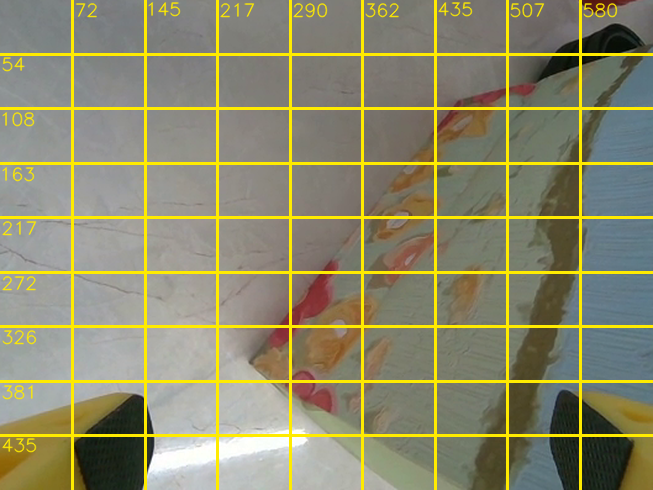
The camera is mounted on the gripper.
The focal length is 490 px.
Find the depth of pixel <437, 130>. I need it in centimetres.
Maybe 29.5 centimetres.
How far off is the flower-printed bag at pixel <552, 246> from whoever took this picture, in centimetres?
Around 15.7 centimetres.
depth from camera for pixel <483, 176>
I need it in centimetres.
I'd say 21.9 centimetres.
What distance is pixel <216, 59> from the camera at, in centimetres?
Pixel <216, 59> sits about 22.2 centimetres away.
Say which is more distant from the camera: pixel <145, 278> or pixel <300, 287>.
Pixel <300, 287> is the more distant one.
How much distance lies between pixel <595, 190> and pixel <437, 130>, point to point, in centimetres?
My estimate is 14.5 centimetres.
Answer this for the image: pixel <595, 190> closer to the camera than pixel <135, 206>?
Yes.
